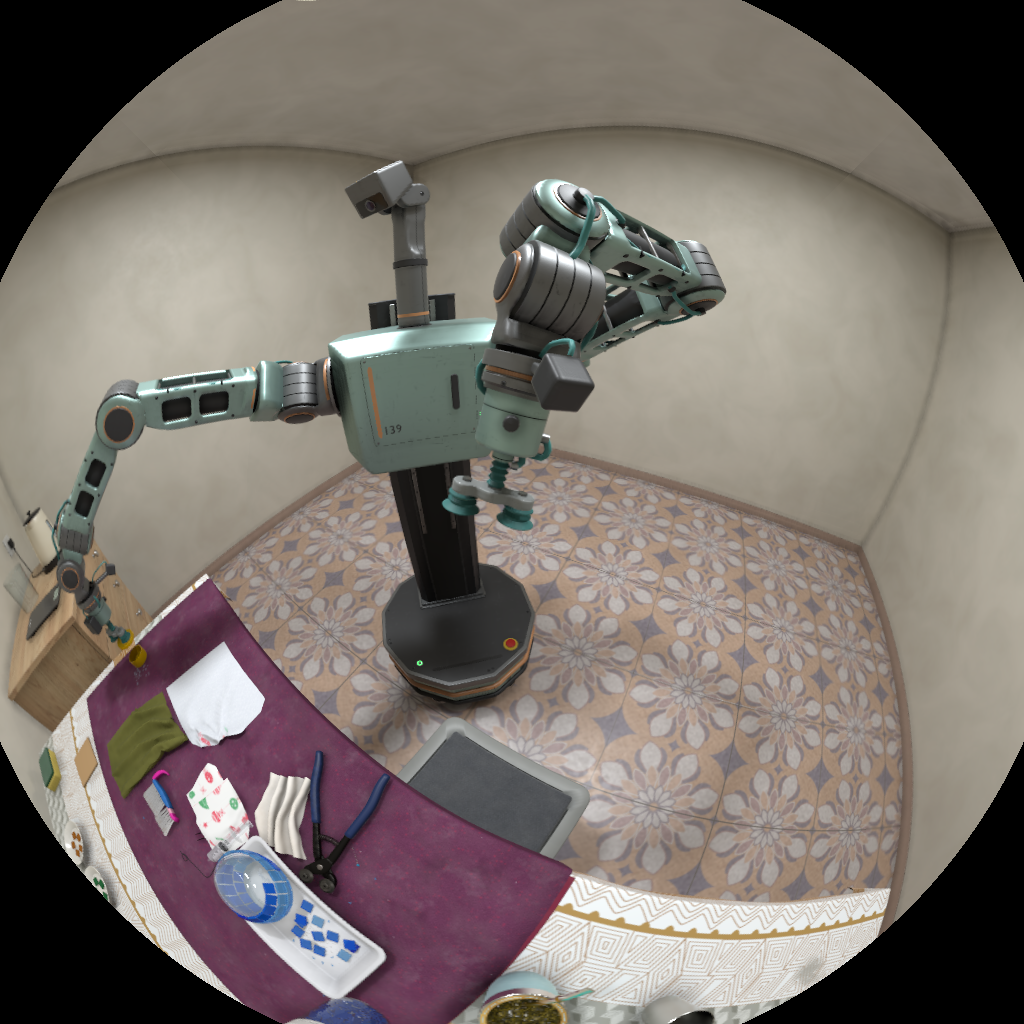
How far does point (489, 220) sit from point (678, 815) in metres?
3.368

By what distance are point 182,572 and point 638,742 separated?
2.530 meters

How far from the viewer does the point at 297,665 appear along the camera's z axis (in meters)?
1.173

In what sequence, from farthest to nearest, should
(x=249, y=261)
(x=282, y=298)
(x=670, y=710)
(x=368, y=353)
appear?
1. (x=282, y=298)
2. (x=249, y=261)
3. (x=670, y=710)
4. (x=368, y=353)

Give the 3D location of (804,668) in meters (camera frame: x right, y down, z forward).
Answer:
(1.404, 0.751, 1.067)

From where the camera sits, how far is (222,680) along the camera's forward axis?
15.54 inches

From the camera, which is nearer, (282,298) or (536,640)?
(536,640)

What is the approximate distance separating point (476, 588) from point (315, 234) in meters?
2.377

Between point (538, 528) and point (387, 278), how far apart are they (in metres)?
2.222

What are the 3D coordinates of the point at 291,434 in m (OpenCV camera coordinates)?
(-1.474, -0.518, 1.890)

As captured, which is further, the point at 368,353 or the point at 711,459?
the point at 711,459

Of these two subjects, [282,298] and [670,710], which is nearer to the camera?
[670,710]

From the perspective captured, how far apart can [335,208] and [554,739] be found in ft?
10.415

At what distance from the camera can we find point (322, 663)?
1.201m

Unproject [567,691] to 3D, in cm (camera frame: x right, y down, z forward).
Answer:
(21.2, 68.6, 115.7)

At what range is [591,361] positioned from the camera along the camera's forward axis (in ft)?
6.909

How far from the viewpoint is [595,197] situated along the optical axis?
0.179m

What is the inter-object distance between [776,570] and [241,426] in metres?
3.351

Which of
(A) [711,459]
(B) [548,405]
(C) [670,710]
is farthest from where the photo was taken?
(A) [711,459]

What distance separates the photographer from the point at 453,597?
3.921ft

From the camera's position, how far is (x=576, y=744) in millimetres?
980

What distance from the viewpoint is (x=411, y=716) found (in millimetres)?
1060

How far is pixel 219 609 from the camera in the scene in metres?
0.518
